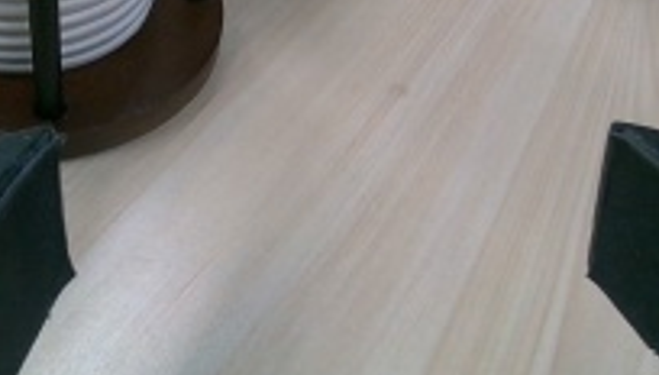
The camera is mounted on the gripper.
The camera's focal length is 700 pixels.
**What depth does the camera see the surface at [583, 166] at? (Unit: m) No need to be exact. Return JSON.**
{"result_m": 0.23}

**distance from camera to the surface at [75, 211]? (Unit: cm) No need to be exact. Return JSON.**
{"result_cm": 17}

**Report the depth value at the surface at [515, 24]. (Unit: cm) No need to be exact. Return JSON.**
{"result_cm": 26}

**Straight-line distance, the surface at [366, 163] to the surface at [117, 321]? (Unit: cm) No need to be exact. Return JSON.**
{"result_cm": 8}

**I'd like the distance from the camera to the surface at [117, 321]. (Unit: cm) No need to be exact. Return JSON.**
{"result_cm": 16}

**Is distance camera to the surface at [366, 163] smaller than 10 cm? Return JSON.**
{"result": false}

